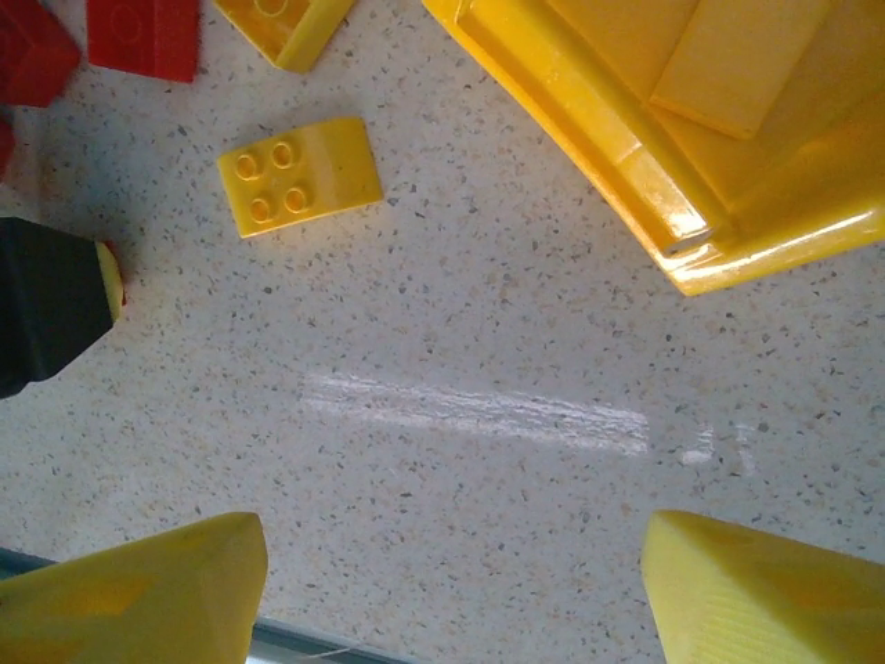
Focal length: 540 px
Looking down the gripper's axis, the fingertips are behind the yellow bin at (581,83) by 0.089 meters.
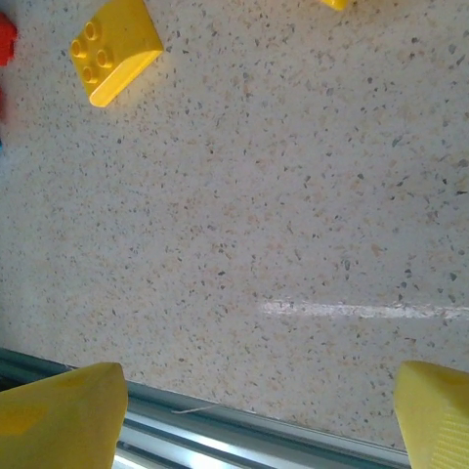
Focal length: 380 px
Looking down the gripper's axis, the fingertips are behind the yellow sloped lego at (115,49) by 0.161 meters.
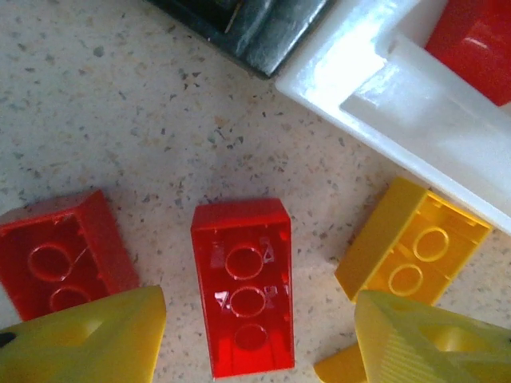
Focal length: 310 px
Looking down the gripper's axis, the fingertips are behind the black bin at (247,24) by 0.010 meters.
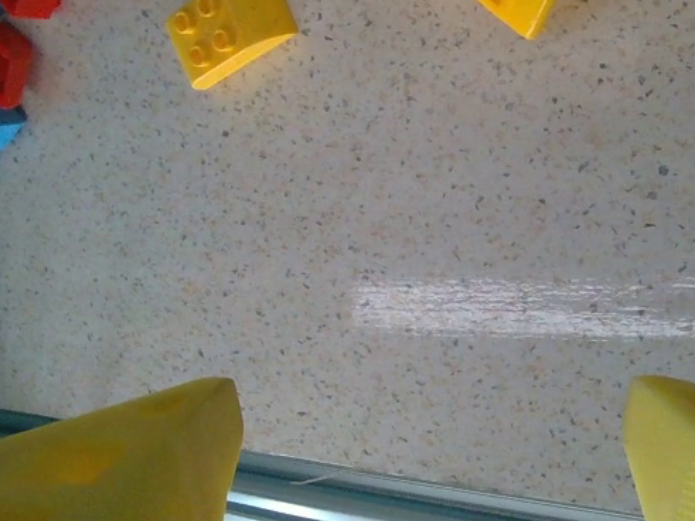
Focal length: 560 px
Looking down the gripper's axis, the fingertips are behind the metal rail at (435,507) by 0.122 meters.
